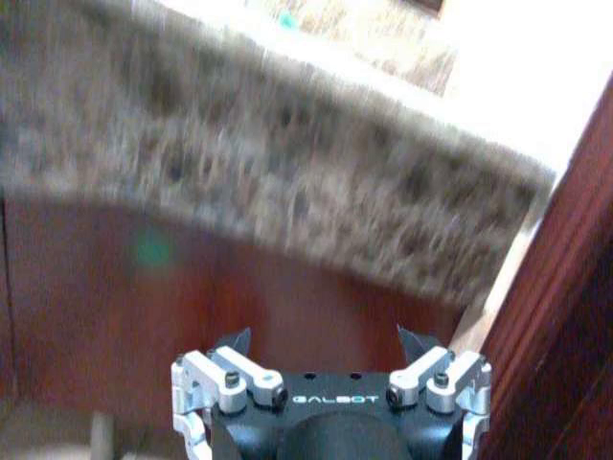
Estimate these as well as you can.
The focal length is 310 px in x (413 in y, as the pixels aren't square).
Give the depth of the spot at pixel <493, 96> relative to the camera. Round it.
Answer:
approximately 60 cm
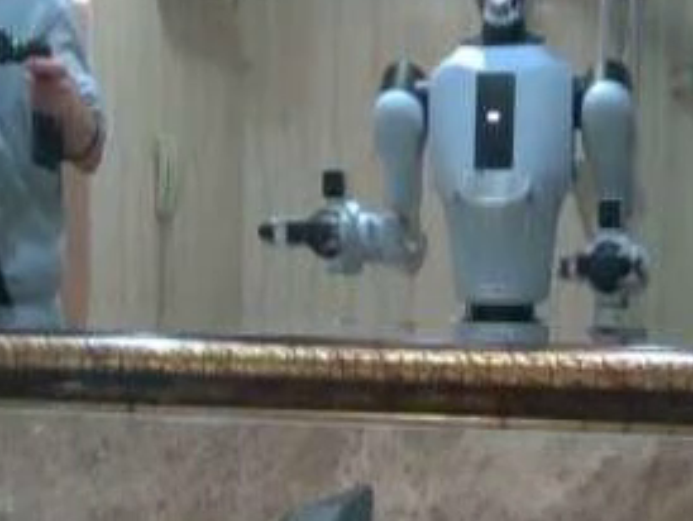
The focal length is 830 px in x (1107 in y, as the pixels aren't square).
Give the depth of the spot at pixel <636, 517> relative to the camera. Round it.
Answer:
approximately 68 cm
